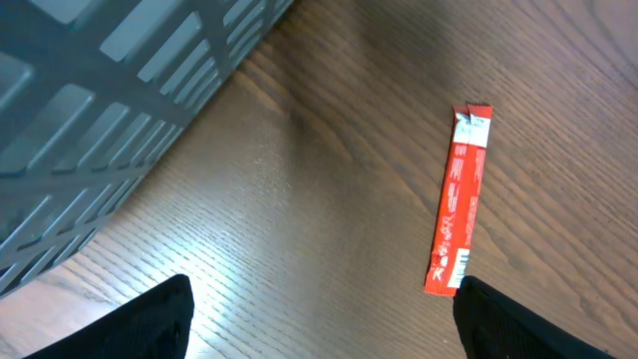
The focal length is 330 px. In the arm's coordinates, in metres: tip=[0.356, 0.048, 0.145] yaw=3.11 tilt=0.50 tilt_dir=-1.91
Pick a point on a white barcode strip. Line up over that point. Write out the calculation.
White barcode strip: pixel (464, 252)
Spot straight below the gripper: (287, 227)
Offset right in the image ≈ 0.141 m
Offset up in the image ≈ -0.021 m
Image right, in the arm's axes = (cos(yaw), sin(yaw)) = (cos(3.11), sin(3.11)) = (-1.000, 0.032)
Image up, in the arm's axes = (-sin(yaw), cos(yaw)) = (-0.032, -1.000)
Move = offset right × image right + offset up × image up = 0.141 × (-1.000, 0.032) + (-0.021) × (-0.032, -1.000) = (-0.140, 0.026) m
New position = tip + move = (0.356, 0.048) + (-0.140, 0.026) = (0.216, 0.074) m
Distance to move = √((-0.140)² + 0.026²) = 0.142 m
Already lined up (within 0.02 m)? 0.142 ≥ 0.02, so no
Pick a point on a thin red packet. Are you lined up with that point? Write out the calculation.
Thin red packet: pixel (473, 115)
Spot straight below the gripper: (287, 227)
Offset right in the image ≈ 0.149 m
Offset up in the image ≈ 0.091 m
Image right, in the arm's axes = (cos(yaw), sin(yaw)) = (cos(3.11), sin(3.11)) = (-1.000, 0.032)
Image up, in the arm's axes = (-sin(yaw), cos(yaw)) = (-0.032, -1.000)
Move = offset right × image right + offset up × image up = 0.149 × (-1.000, 0.032) + 0.091 × (-0.032, -1.000) = (-0.152, -0.086) m
New position = tip + move = (0.356, 0.048) + (-0.152, -0.086) = (0.204, -0.038) m
Distance to move = √((-0.152)² + (-0.086)²) = 0.175 m
Lined up (within 0.02 m)? 0.175 ≥ 0.02, so no
